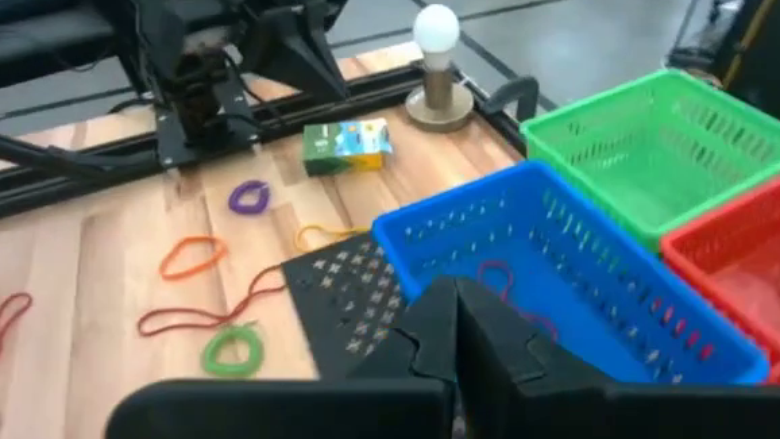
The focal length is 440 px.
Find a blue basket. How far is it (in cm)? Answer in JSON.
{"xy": [632, 320], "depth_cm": 22.8}
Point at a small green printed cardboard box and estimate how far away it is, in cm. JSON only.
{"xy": [347, 146], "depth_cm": 55.0}
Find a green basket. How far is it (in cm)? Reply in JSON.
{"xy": [661, 146], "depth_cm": 35.1}
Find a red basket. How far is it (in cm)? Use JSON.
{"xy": [737, 253], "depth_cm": 26.9}
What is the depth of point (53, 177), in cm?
53.6
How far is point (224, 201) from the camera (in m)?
0.53
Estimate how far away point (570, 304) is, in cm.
25.4
